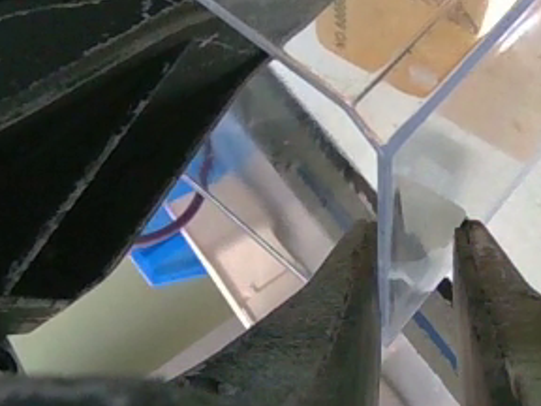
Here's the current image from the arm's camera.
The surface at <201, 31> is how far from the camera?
0.132 metres or so.
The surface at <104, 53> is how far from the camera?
0.118 metres or so.
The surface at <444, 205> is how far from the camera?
0.146 metres or so.
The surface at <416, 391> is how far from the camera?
0.579 metres or so.
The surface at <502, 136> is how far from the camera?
0.146 metres or so.
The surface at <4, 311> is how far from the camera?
0.139 metres or so.
